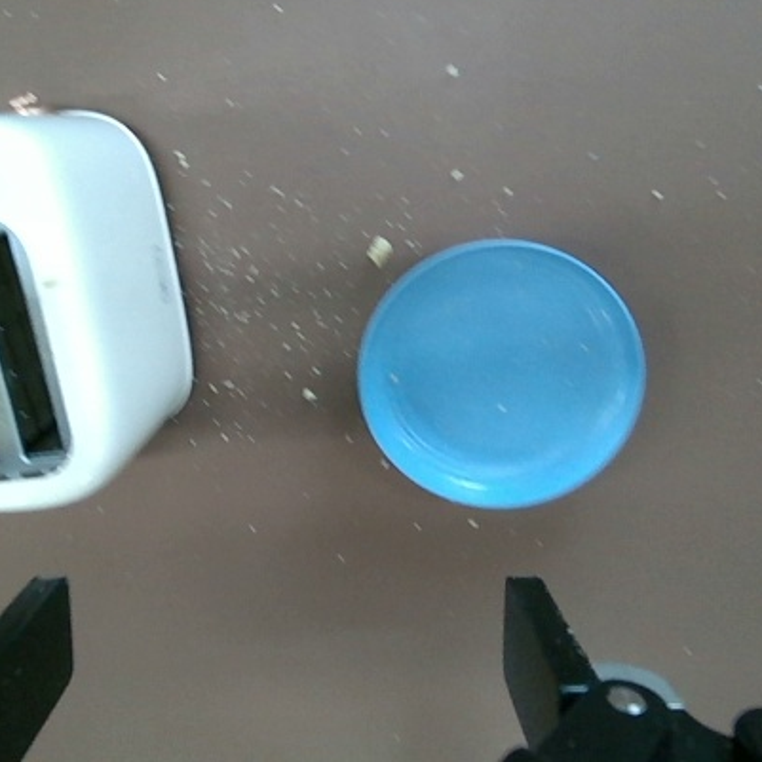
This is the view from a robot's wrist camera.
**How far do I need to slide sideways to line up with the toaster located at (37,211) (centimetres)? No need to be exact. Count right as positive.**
-14

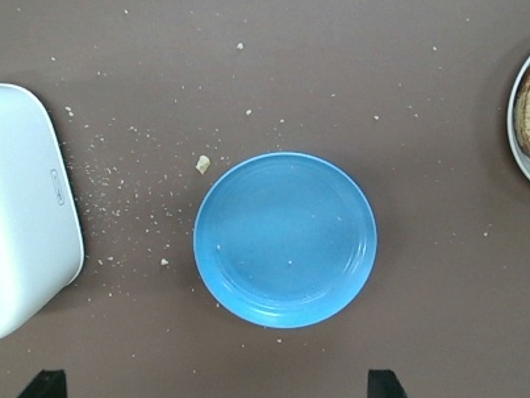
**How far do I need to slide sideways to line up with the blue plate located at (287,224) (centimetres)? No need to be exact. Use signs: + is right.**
5

